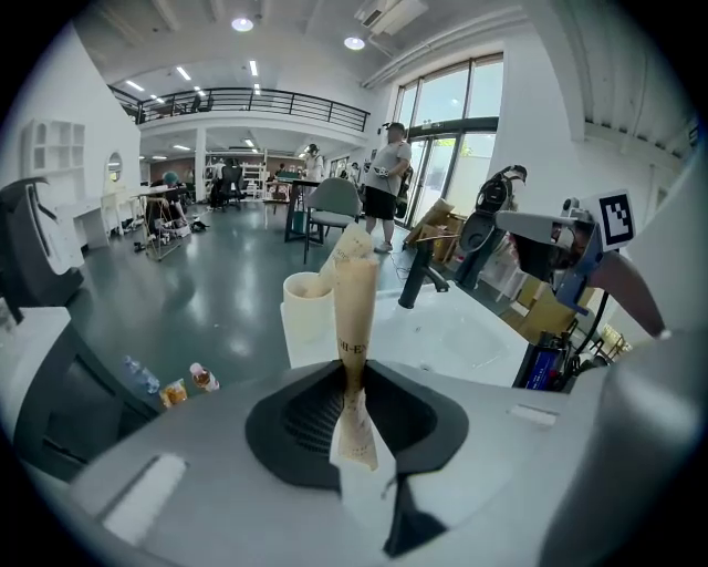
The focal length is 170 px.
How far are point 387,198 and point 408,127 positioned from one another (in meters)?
3.717

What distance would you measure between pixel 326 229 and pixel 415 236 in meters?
1.484

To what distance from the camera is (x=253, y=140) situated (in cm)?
453.9

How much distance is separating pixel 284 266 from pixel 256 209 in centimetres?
304.3

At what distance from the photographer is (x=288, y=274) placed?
134.9 cm

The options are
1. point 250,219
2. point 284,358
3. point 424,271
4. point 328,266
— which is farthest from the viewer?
point 250,219

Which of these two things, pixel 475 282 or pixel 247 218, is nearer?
pixel 475 282

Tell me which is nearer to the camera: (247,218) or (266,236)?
(266,236)

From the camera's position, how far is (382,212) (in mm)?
1948

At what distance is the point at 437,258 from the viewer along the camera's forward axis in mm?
2377

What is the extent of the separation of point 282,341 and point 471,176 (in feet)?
12.686

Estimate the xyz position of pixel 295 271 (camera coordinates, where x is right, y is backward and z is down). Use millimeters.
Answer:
(-494, -1407, -61)

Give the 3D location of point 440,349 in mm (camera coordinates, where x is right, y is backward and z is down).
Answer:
(258, -436, 207)

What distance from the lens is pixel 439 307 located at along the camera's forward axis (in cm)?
45.3

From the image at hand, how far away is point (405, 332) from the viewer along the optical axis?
0.382m

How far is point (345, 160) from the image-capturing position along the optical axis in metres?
5.714

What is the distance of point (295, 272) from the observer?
1387mm

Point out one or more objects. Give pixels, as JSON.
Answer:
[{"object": "toothbrush", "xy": [354, 321]}, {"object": "railed mezzanine", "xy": [256, 102]}]
